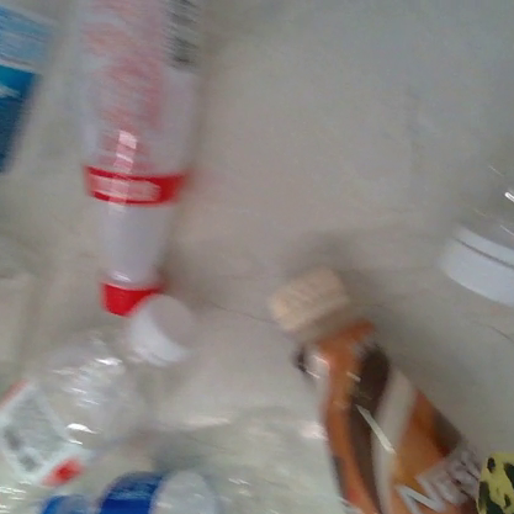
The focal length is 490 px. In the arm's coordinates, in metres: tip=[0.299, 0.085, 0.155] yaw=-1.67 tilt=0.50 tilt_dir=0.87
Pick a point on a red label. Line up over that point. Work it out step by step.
Red label: pixel (128, 190)
Spot straight below the gripper: (351, 338)
Offset right in the image ≈ -0.096 m
Offset up in the image ≈ 0.061 m
Image right, in the arm's axes = (cos(yaw), sin(yaw)) = (cos(-1.67), sin(-1.67)) = (-0.099, -0.995)
Image up, in the arm's axes = (-sin(yaw), cos(yaw)) = (0.995, -0.099)
Move = offset right * image right + offset up * image up = -0.096 * (-0.099, -0.995) + 0.061 * (0.995, -0.099) = (0.070, 0.089) m
Target = tip + move = (0.299, 0.085) + (0.070, 0.089) = (0.369, 0.174) m
Length of the move = sqrt(0.070^2 + 0.089^2) = 0.113 m
Already lined up (within 0.02 m)? 0.113 >= 0.02, so no
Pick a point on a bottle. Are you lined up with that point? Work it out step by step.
Bottle: pixel (139, 79)
Spot straight below the gripper: (351, 338)
Offset right in the image ≈ -0.082 m
Offset up in the image ≈ 0.102 m
Image right, in the arm's axes = (cos(yaw), sin(yaw)) = (cos(-1.67), sin(-1.67)) = (-0.099, -0.995)
Image up, in the arm's axes = (-sin(yaw), cos(yaw)) = (0.995, -0.099)
Move = offset right * image right + offset up * image up = -0.082 * (-0.099, -0.995) + 0.102 * (0.995, -0.099) = (0.110, 0.071) m
Target = tip + move = (0.299, 0.085) + (0.110, 0.071) = (0.409, 0.156) m
Length of the move = sqrt(0.110^2 + 0.071^2) = 0.131 m
Lined up (within 0.02 m)? 0.131 >= 0.02, so no
